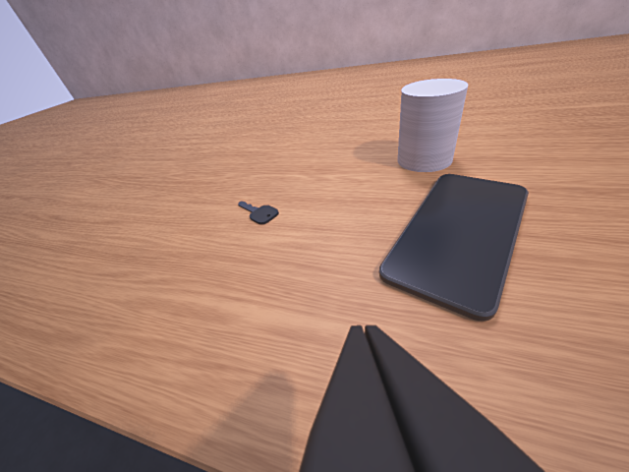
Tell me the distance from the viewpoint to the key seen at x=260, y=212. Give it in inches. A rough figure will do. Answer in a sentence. Looking through the camera, the key seen at x=260, y=212 is about 11 in away.
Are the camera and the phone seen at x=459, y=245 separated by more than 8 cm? Yep
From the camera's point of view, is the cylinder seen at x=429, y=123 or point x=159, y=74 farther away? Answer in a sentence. Of point x=159, y=74 and the cylinder seen at x=429, y=123, the one with the larger depth is point x=159, y=74.
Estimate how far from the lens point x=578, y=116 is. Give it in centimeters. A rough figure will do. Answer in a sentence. Point x=578, y=116 has a depth from the camera of 33 cm.
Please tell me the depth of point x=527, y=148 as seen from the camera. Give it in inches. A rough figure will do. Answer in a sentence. In camera coordinates, point x=527, y=148 has a depth of 12 in.
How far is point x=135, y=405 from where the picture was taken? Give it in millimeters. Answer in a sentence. Point x=135, y=405 sits 151 mm from the camera.
